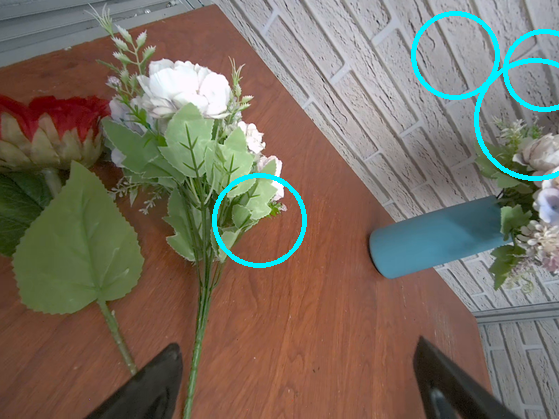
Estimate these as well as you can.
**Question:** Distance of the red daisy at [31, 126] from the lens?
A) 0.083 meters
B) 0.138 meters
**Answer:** B

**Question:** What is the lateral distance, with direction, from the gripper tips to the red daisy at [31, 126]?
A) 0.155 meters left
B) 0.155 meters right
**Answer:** A

